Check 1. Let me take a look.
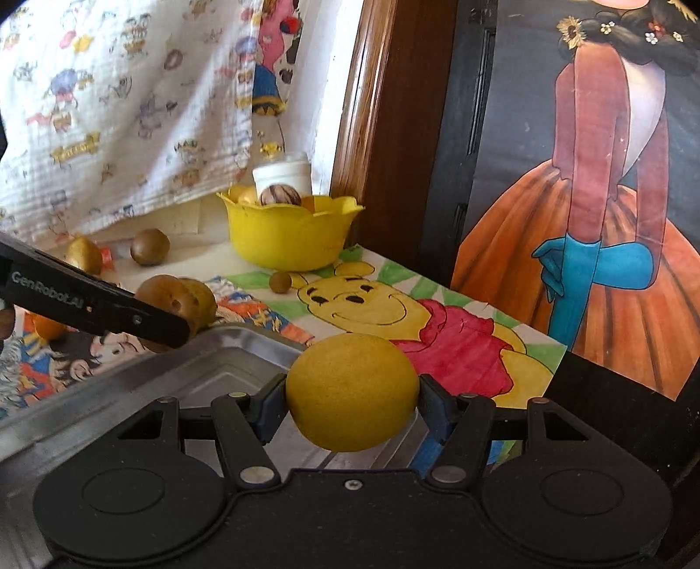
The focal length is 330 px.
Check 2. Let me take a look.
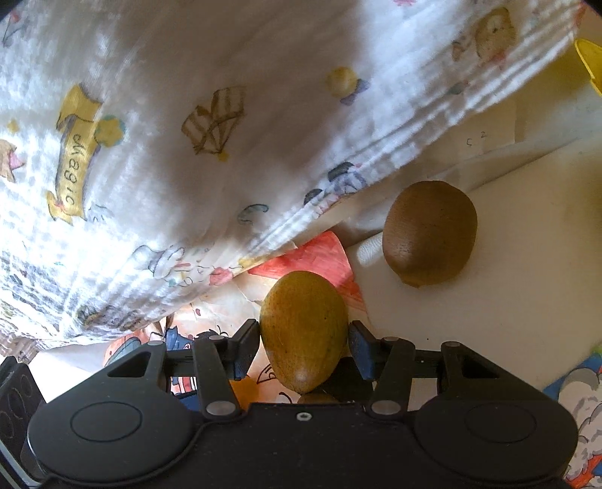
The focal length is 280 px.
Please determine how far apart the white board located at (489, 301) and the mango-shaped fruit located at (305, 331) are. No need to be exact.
0.11 m.
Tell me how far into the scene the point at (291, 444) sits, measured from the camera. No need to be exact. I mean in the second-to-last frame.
0.18 m.
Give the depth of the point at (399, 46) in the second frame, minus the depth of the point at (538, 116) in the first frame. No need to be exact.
-0.40 m.
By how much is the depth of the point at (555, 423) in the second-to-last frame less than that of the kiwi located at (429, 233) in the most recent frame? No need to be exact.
0.06 m.
